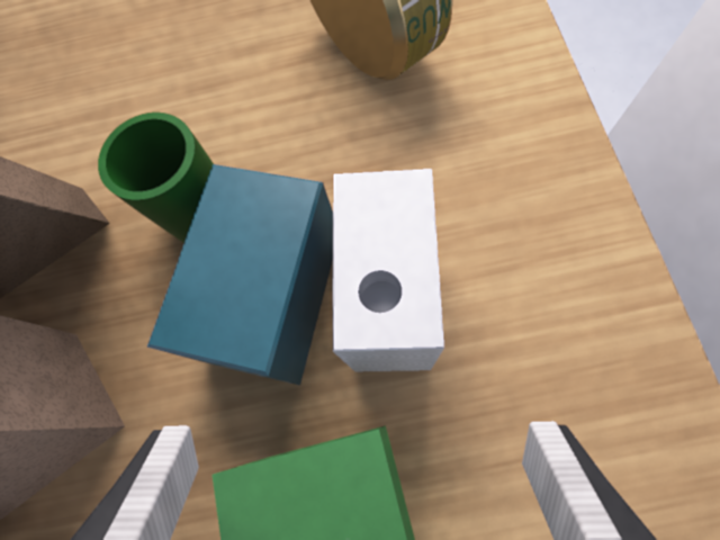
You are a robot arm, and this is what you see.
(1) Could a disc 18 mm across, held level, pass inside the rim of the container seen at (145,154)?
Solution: Yes
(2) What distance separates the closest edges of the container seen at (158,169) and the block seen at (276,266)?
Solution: 7 mm
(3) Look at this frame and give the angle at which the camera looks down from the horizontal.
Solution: 71 deg
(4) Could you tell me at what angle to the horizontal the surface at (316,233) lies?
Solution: 90 deg
